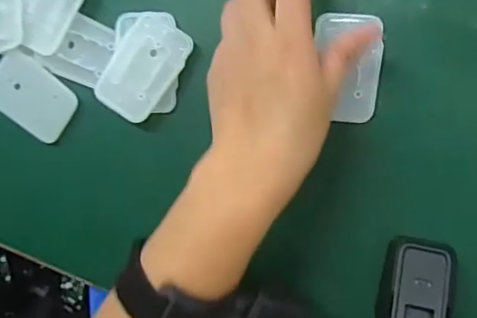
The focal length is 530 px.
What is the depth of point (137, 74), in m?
0.353
